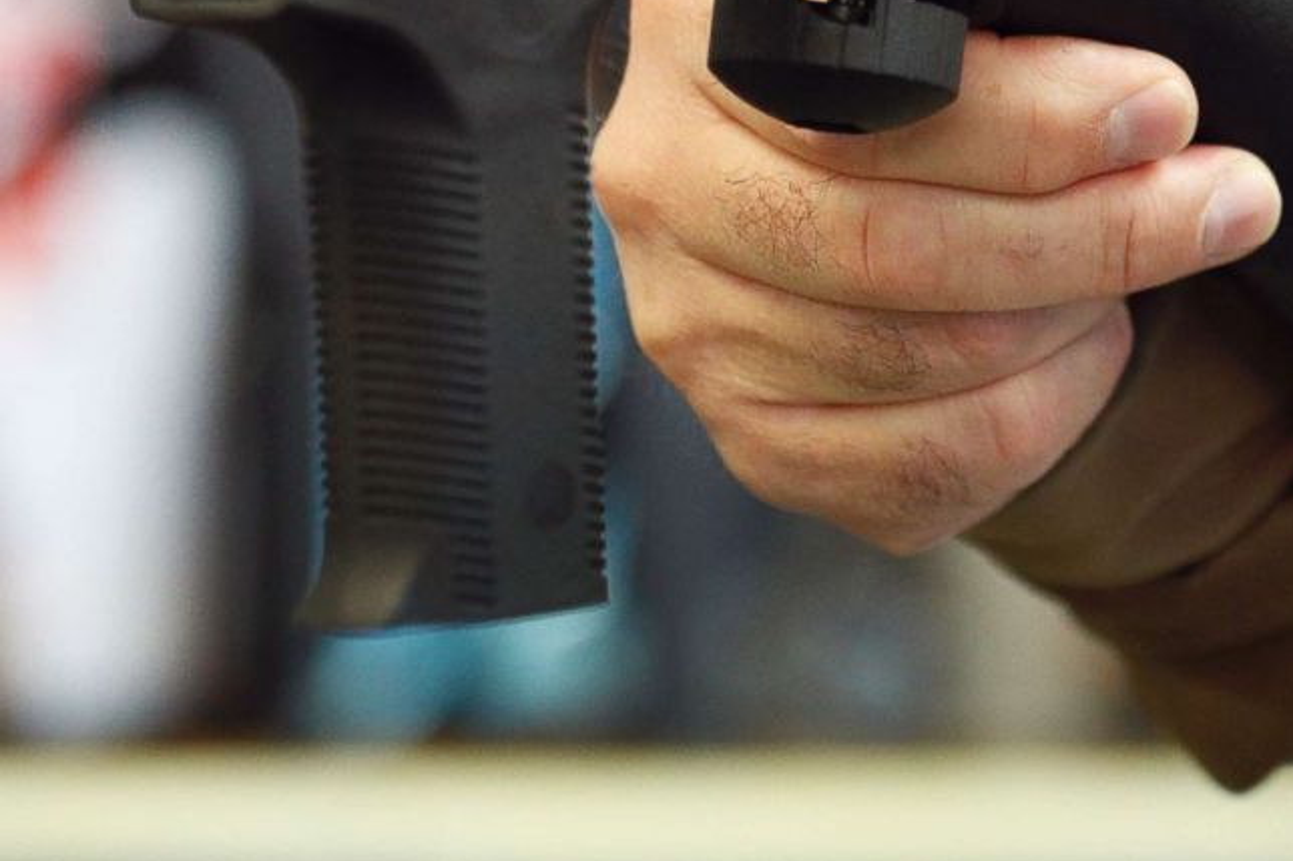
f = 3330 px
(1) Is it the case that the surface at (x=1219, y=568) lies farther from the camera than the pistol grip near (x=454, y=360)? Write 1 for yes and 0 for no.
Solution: 1
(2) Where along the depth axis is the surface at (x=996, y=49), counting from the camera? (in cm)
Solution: 54.8 cm
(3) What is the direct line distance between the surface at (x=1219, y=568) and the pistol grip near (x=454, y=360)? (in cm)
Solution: 25.3 cm
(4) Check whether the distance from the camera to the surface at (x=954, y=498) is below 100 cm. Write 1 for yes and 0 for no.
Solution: 1
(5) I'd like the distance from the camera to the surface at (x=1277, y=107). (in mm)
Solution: 582 mm
